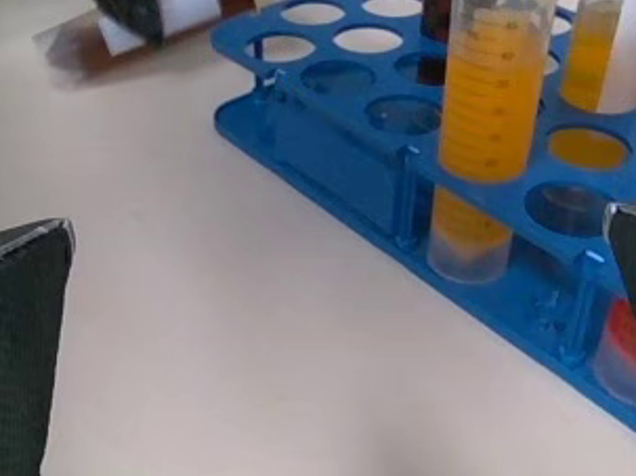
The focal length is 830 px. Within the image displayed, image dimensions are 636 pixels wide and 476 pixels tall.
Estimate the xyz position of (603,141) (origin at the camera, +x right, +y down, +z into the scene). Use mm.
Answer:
(92, -31, 270)

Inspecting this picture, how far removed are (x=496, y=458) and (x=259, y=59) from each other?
0.597ft

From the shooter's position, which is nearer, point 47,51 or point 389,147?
point 389,147

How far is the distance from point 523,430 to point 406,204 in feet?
0.267

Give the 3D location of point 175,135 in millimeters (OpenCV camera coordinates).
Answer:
(-61, -44, 351)

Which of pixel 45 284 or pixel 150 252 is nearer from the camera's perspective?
pixel 45 284

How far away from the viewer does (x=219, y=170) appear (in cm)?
33.1

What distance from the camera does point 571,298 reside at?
0.257 meters

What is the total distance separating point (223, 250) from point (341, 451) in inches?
3.71

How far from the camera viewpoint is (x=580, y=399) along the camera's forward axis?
24.4 cm

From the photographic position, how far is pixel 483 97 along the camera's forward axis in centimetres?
23.4

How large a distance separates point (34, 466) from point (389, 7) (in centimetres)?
37.2

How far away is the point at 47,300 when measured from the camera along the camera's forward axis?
0.092m

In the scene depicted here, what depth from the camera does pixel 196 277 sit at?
283 mm

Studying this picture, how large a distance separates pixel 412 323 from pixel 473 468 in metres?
0.056

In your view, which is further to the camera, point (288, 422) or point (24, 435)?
point (288, 422)

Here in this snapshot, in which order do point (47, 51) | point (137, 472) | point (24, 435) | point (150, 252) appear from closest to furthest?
point (24, 435)
point (137, 472)
point (150, 252)
point (47, 51)

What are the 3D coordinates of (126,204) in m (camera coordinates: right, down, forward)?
(-0.073, -0.013, 0.314)

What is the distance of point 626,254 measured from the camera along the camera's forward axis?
0.102 metres

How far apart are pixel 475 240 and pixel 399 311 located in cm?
3.4

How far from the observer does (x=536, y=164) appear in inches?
10.15

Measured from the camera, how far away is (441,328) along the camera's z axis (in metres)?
0.267

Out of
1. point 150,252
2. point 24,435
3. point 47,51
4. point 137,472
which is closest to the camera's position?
point 24,435
